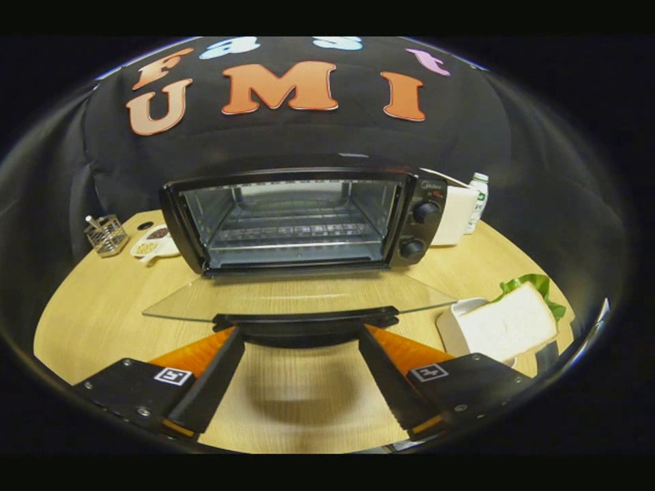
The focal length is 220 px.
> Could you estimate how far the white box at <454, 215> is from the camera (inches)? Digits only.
15.6
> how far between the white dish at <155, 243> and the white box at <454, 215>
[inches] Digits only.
26.6
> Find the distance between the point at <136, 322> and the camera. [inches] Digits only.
8.7
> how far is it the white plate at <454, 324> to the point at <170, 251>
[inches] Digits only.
21.0
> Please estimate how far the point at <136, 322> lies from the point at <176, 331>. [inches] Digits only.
3.4
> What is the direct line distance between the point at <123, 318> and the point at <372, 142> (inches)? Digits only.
31.8
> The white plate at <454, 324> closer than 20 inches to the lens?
Yes.
